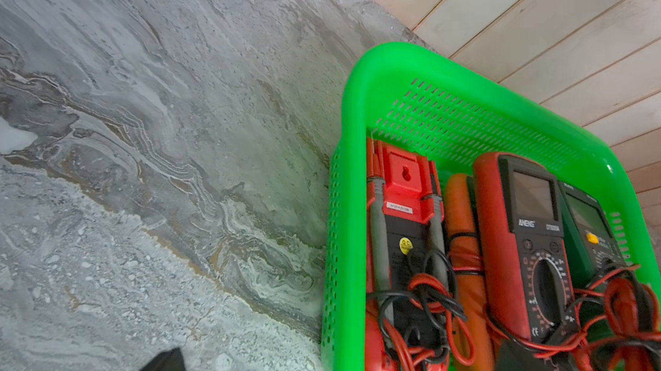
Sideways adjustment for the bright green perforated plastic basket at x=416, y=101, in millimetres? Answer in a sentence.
The left-right offset of the bright green perforated plastic basket at x=416, y=101 with respect to the end effector is 62 mm right.
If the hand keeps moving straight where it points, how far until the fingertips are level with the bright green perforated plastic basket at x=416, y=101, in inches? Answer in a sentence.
In the gripper's forward direction, the gap from the tips to the bright green perforated plastic basket at x=416, y=101 measures 8.0 in.
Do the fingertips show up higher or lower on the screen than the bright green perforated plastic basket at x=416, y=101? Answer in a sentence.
The fingertips are lower in the shot.
